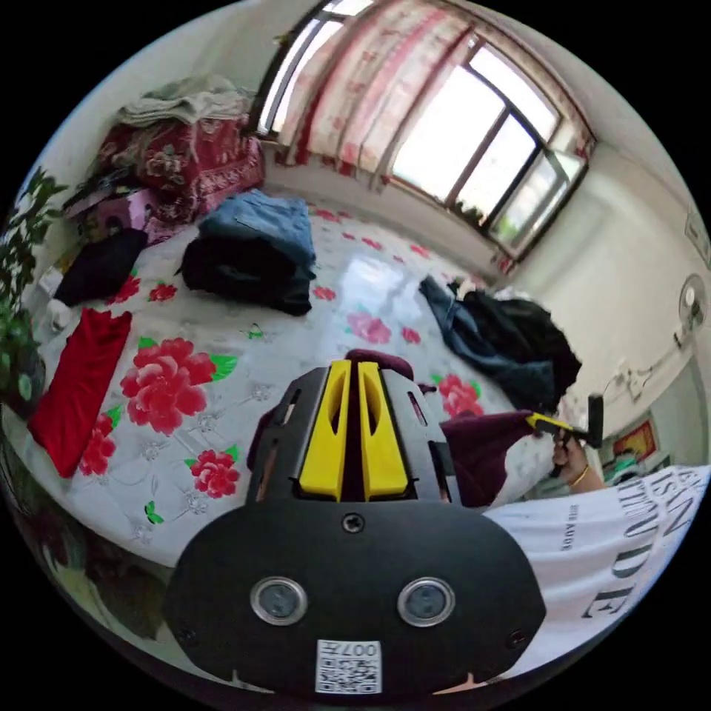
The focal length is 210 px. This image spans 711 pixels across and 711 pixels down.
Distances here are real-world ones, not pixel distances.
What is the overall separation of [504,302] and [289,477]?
1.220m

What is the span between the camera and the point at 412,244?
143.2 cm

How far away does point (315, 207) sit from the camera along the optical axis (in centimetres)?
116.4

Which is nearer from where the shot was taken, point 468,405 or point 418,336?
point 468,405

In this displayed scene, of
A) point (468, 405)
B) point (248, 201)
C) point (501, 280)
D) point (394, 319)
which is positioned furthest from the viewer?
point (501, 280)

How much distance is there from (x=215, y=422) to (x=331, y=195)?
1701 mm

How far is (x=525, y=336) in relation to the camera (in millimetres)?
806

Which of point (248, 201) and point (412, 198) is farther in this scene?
point (412, 198)

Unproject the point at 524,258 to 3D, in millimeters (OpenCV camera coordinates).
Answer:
(1651, -1015, 1512)

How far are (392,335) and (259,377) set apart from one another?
39.7cm

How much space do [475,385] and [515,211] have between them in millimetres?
2319

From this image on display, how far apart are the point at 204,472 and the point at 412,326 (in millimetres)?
696

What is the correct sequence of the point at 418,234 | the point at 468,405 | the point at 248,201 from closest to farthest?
the point at 248,201 → the point at 468,405 → the point at 418,234

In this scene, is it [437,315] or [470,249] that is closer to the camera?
[437,315]

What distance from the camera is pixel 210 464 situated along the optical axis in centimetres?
25.2

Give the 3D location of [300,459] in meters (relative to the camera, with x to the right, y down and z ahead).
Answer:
(-0.020, 0.035, 0.067)

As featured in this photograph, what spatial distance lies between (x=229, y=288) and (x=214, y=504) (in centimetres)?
45.5

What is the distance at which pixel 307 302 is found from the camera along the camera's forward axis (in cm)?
51.8

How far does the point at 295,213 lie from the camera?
1.509ft

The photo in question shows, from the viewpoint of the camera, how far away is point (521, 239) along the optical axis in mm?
1588

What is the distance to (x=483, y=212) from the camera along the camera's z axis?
5.442ft

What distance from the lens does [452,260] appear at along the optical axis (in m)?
1.744

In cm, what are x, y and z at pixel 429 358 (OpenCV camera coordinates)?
(22.8, -1.2, 63.3)
